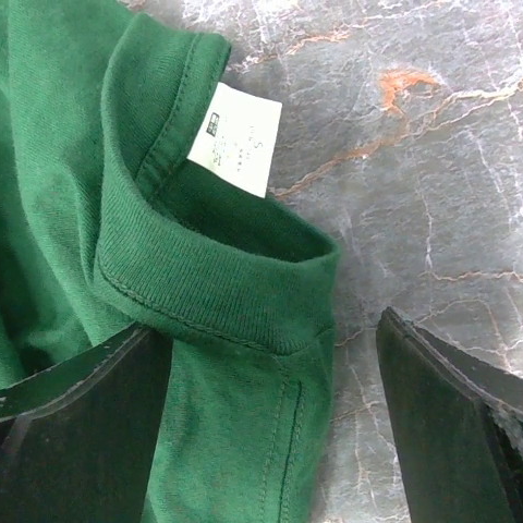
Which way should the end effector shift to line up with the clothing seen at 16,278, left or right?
left

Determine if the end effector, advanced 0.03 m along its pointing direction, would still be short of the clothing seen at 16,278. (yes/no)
no

